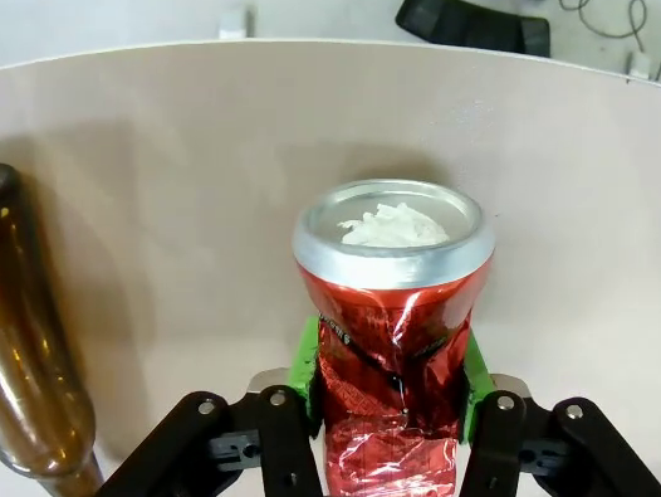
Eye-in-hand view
- farther object (point (x=44, y=312) | point (x=626, y=468)): Point (x=44, y=312).
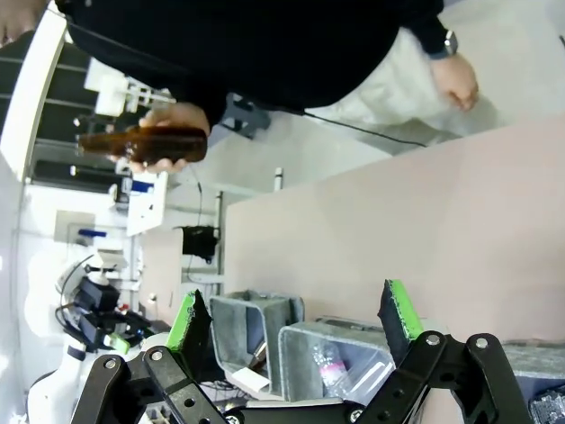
- farther object (point (x=371, y=71) | point (x=546, y=342)): Point (x=371, y=71).
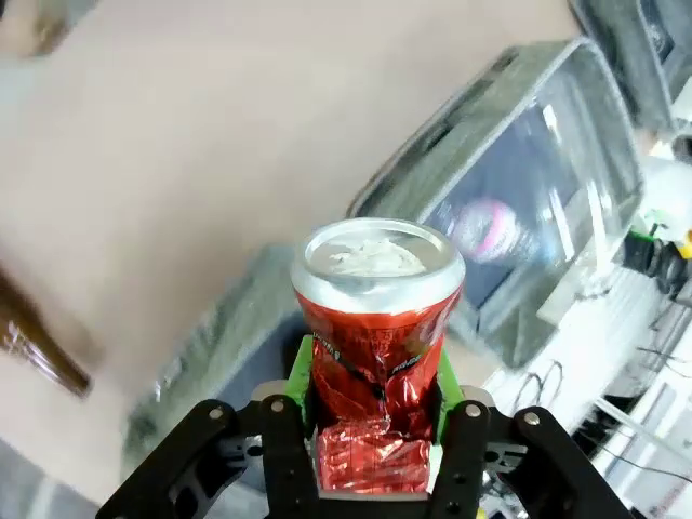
- farther object (point (x=65, y=109) | point (x=391, y=356)): Point (x=65, y=109).
